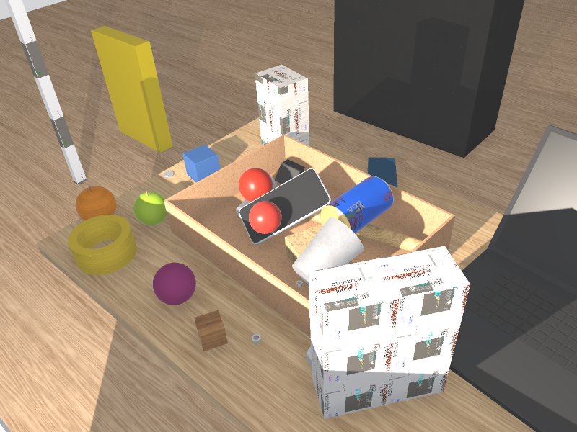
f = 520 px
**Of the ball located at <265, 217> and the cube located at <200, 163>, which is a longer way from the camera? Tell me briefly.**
The cube.

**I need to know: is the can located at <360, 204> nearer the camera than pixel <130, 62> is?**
Yes.

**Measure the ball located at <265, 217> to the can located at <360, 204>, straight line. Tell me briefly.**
About 15.9 centimetres.

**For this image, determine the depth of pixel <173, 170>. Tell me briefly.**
Maybe 113.1 centimetres.

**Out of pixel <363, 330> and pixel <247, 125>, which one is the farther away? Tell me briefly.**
Pixel <247, 125>, I'd say.

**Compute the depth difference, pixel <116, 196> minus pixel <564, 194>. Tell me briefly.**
It's 170.8 centimetres farther away.

